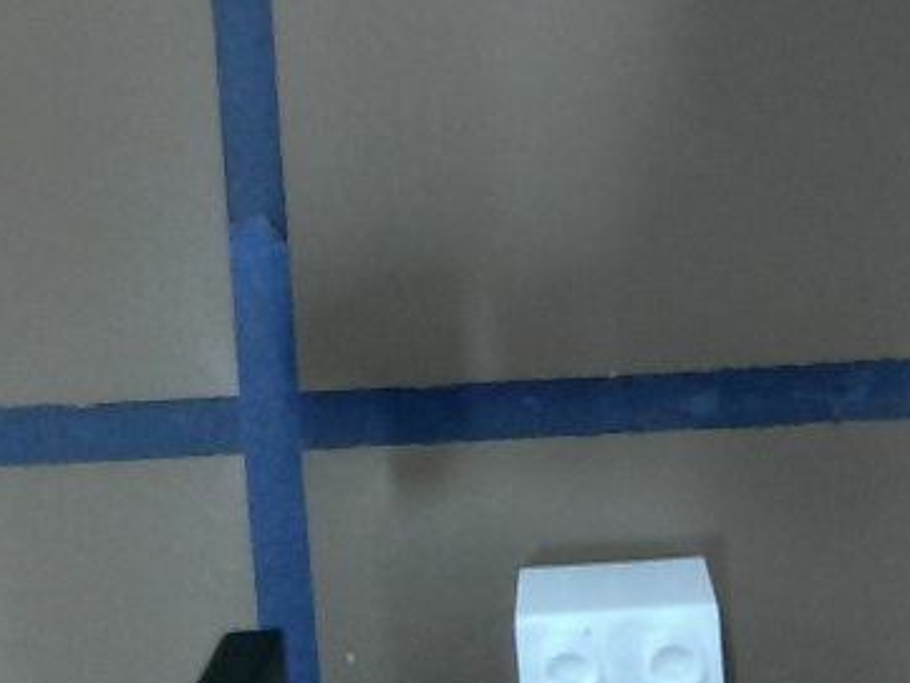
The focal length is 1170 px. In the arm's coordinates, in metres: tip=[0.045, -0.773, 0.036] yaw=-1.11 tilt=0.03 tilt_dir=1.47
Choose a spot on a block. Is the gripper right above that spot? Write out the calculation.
Block: at (621, 664)
Going straight down, the gripper lands at: (637, 544)
Error right in the picture ≈ -0.004 m
Error up in the picture ≈ -0.014 m
Picture right, in the arm's axes = (cos(yaw), sin(yaw)) = (cos(-1.11), sin(-1.11)) = (0.445, -0.896)
Picture up, in the arm's axes = (-sin(yaw), cos(yaw)) = (0.896, 0.445)
Move = error right × picture right + error up × picture up = -0.004 × (0.445, -0.896) + (-0.014) × (0.896, 0.445) = (-0.014, -0.003) m
New position = tip + move = (0.045, -0.773) + (-0.014, -0.003) = (0.031, -0.776) m
Length of the move = √((-0.014)² + (-0.003)²) = 0.014 m
Lined up (within 0.02 m)? 0.014 < 0.02, so yes
